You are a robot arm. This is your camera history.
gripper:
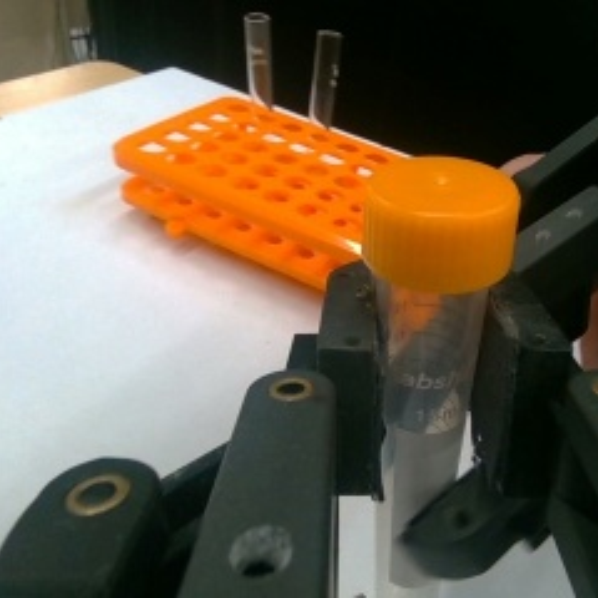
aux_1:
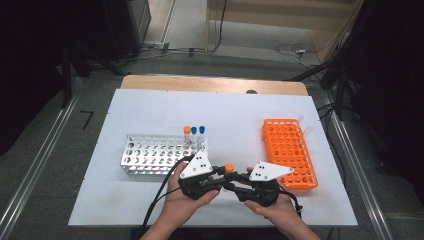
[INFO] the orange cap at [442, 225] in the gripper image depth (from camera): 76 millimeters
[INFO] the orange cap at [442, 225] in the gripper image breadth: 22 millimeters
